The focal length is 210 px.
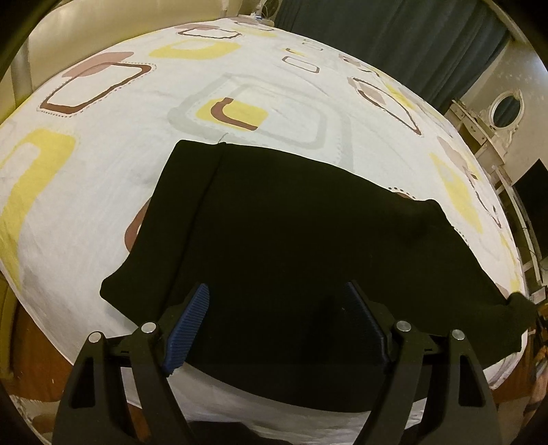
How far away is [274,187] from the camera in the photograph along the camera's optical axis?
0.559ft

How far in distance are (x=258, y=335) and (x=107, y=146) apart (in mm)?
242

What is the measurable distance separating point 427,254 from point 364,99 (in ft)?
1.460

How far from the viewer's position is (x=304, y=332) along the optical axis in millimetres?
127

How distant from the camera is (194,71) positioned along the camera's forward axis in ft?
0.963

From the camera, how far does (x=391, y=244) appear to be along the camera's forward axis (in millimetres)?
181

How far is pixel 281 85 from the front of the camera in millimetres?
330

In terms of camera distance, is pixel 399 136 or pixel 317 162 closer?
pixel 317 162

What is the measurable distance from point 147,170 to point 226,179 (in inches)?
3.23

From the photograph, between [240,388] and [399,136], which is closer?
[240,388]

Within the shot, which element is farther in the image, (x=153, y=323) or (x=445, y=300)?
(x=445, y=300)

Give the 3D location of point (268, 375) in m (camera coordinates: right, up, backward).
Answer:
(-0.004, -0.090, -0.107)

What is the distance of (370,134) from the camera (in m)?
0.321

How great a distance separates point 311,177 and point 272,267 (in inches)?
3.51

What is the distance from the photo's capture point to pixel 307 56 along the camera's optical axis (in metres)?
0.545

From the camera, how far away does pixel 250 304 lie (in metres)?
0.130

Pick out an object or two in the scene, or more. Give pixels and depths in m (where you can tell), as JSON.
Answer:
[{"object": "oval mirror", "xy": [506, 110]}, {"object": "bed sheet", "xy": [102, 192], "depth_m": 0.141}, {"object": "cream headboard", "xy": [68, 45]}]

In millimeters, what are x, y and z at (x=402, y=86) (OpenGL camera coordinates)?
(875, 986, -1001)
